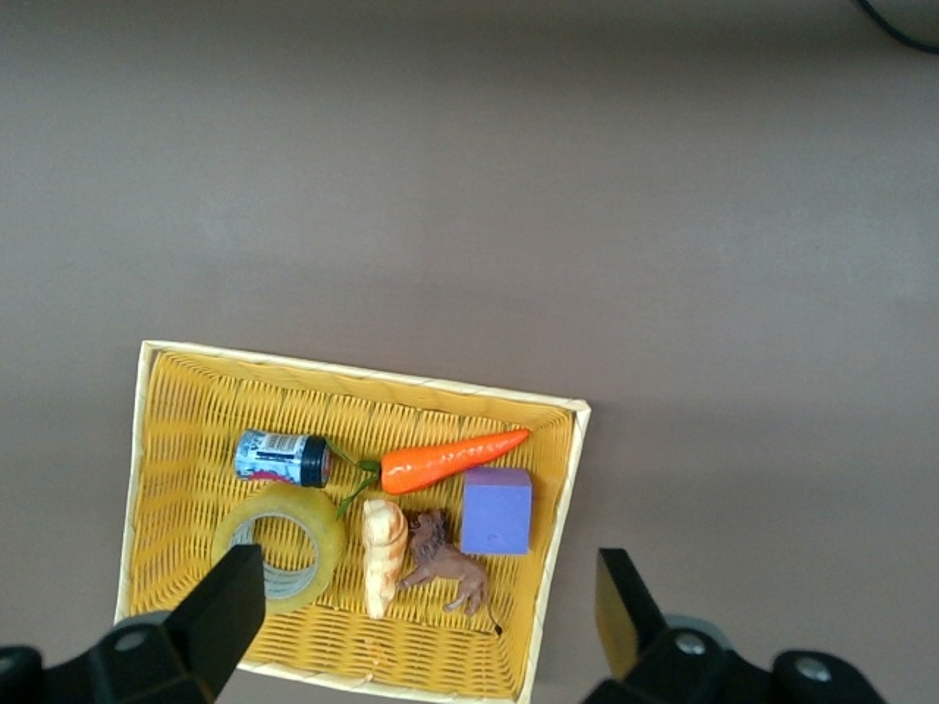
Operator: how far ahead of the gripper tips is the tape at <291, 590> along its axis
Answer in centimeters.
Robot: 34.6 cm
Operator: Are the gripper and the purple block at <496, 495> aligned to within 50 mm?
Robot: no
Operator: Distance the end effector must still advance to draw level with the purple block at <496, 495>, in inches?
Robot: 12.5 in
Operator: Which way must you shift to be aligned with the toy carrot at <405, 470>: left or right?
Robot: left
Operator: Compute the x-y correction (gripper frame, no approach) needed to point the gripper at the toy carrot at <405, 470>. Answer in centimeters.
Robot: left: 4.7 cm / down: 8.6 cm
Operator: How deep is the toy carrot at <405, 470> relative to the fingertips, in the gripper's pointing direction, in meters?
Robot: 0.347 m
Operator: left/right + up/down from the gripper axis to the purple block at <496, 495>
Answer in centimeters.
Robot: right: 3.4 cm / down: 10.0 cm
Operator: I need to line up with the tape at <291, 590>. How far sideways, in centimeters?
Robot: left: 15.6 cm
